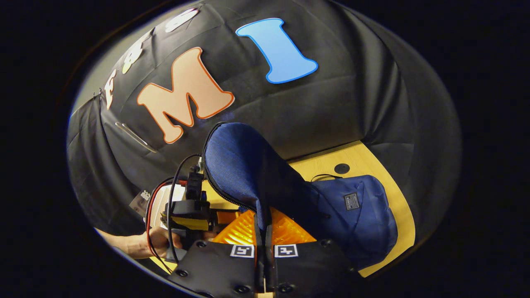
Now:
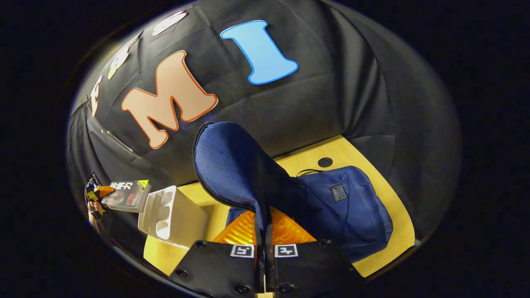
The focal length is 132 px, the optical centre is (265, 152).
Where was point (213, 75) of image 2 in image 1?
[230, 73]
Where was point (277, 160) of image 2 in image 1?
[291, 163]
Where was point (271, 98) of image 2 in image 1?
[290, 98]
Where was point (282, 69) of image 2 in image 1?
[301, 69]
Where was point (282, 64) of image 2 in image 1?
[301, 63]
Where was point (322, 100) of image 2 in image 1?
[343, 102]
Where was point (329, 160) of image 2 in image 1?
[347, 167]
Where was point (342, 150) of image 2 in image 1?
[360, 156]
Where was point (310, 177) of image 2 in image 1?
[325, 183]
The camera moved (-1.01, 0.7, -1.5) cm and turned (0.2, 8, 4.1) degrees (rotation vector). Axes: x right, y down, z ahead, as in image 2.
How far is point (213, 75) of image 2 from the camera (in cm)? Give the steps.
In image 1: (230, 73)
Lens distortion: too large to triangulate
Depth by eye ≈ 32.4 cm
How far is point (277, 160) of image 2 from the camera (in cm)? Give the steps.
In image 1: (291, 163)
Lens distortion: small
Corrected for the turn = (291, 163) rotated by (-0.2, -8, -4.1) degrees = (273, 162)
Disparity in x = 273 − 277 = -4 px, too small to triangulate
Depth by eye ≈ 53.9 cm
